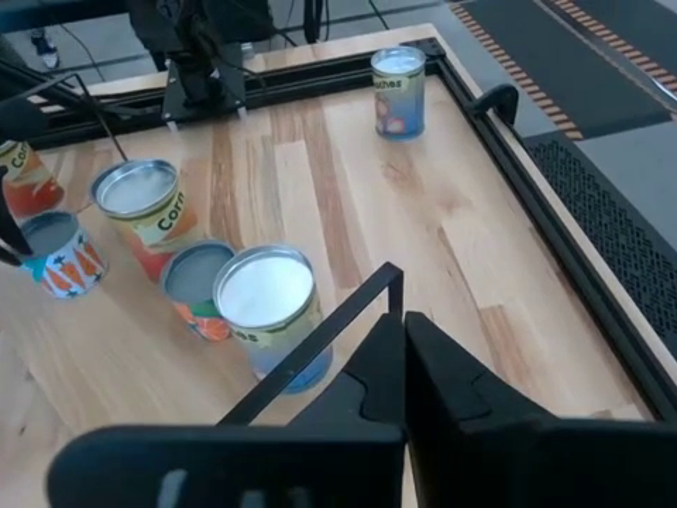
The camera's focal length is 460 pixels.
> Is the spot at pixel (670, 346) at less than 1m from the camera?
yes
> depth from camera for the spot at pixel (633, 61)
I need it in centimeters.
223.9cm
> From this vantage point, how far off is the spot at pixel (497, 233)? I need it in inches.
19.5in
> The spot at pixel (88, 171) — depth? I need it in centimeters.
65.7cm
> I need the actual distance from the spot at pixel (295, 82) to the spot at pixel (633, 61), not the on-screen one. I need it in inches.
89.6in
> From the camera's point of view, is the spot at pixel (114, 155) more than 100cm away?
no
